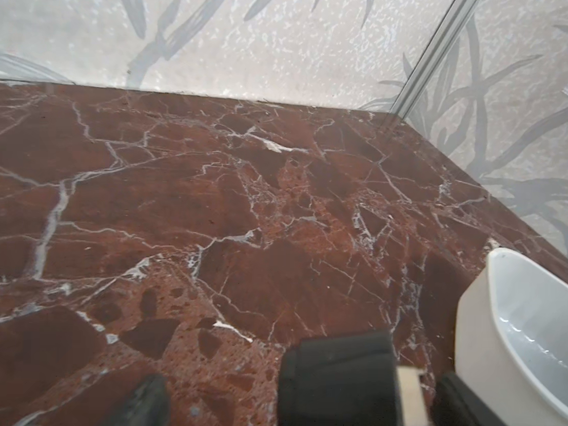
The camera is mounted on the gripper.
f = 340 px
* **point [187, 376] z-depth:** 0.201 meters
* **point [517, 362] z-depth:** 0.220 meters
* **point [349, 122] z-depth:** 0.591 meters
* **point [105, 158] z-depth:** 0.295 meters
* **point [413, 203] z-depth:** 0.472 meters
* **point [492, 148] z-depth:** 0.689 meters
